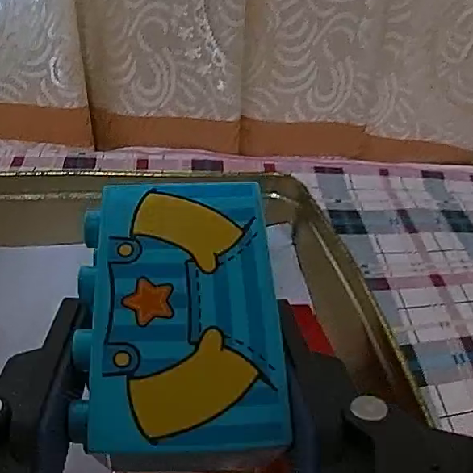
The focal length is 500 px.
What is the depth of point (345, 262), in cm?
17.7
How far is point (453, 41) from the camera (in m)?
0.291
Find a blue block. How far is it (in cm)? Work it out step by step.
Location: (186, 340)
Edge pixels: (92, 326), (279, 326)
Apparent span = 279 - 92 = 187 px
Real span ≈ 3.8 cm
Depth = focal length * real span / apparent span = 500 * 3.8 / 187 = 10.2 cm
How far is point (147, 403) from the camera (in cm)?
8.6
